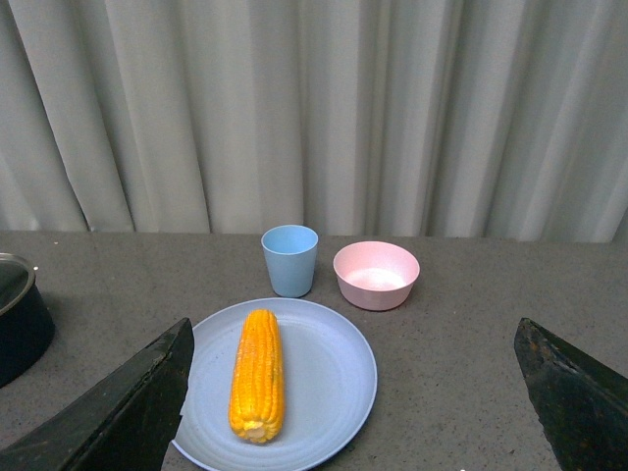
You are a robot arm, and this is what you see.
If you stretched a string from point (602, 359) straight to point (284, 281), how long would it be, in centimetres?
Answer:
39.5
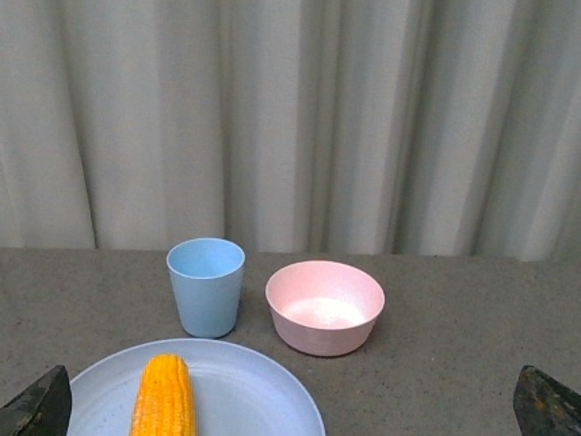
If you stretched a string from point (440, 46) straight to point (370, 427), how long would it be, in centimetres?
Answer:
42.9
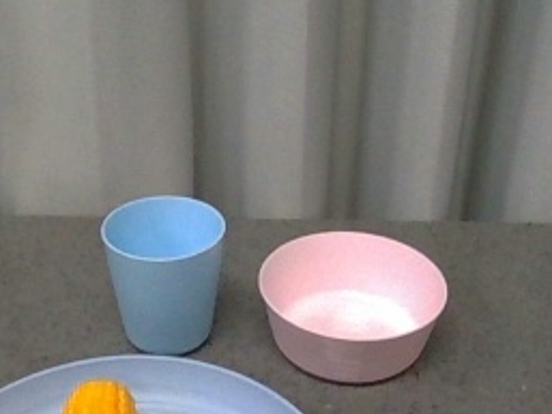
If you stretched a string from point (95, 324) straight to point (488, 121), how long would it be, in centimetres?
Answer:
36.0
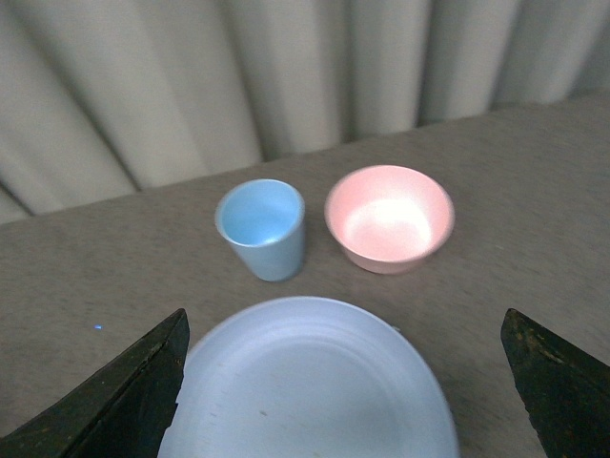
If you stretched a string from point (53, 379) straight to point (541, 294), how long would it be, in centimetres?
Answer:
46.2
